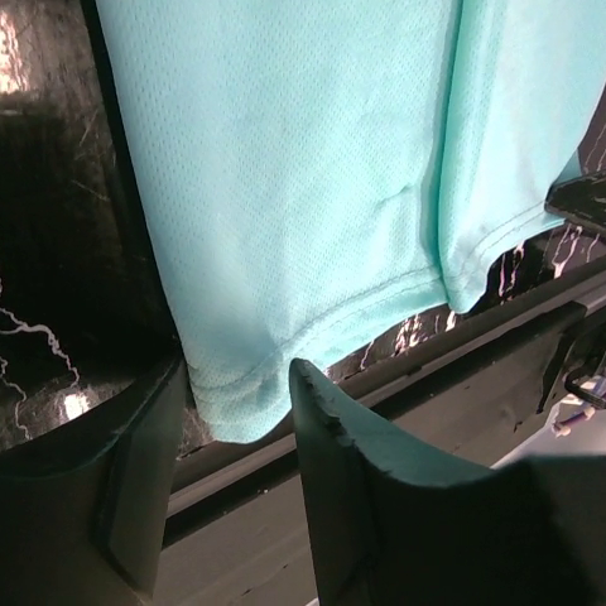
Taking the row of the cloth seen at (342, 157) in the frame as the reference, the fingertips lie below it.
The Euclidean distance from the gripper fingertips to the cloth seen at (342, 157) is 71 millimeters.
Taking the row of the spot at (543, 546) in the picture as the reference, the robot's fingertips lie above it.
